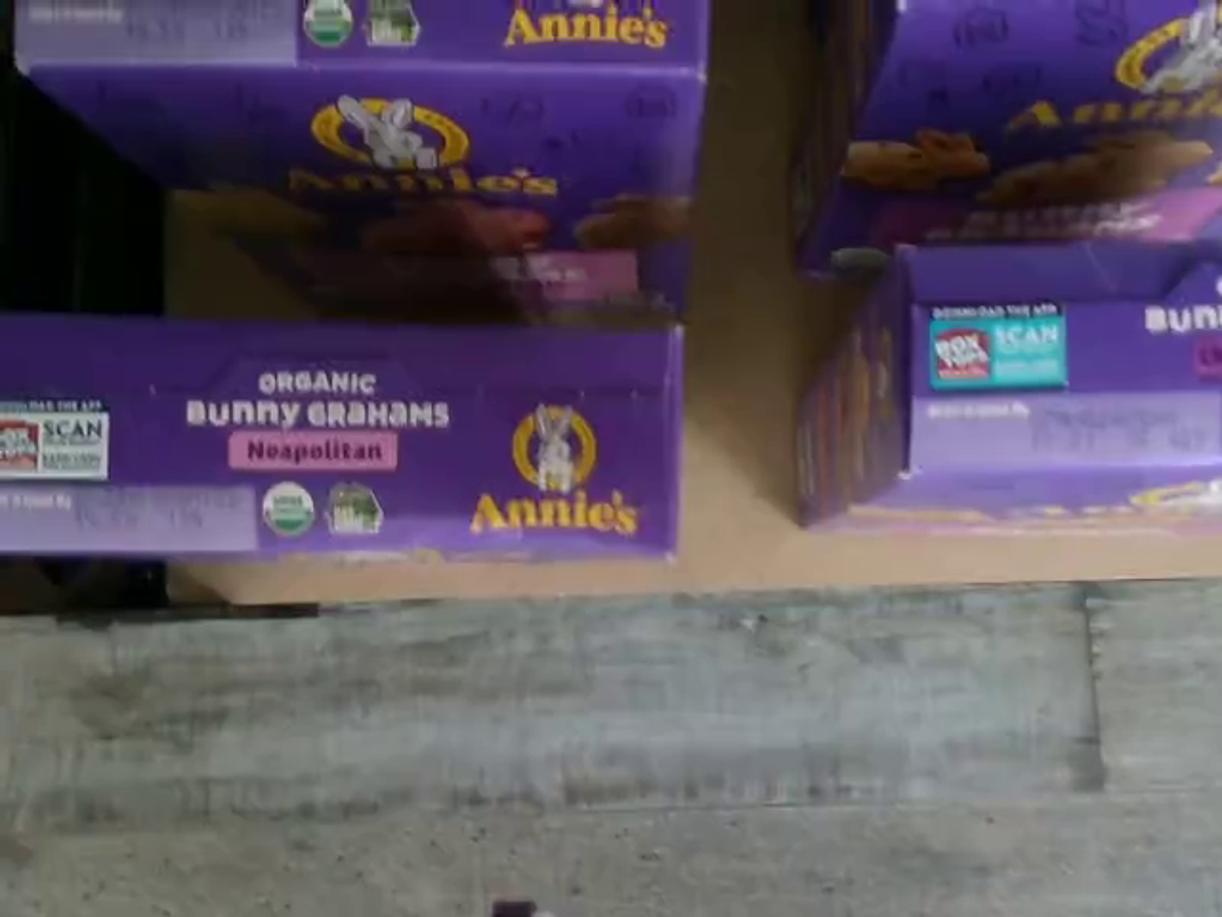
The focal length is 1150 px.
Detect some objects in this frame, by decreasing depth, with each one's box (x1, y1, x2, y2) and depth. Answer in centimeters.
1. purple cracker box: [796, 0, 1222, 273], 28.4 cm
2. purple cracker box: [15, 0, 708, 315], 26.6 cm
3. purple cracker box: [0, 315, 682, 560], 21.9 cm
4. purple cracker box: [798, 241, 1222, 533], 21.3 cm

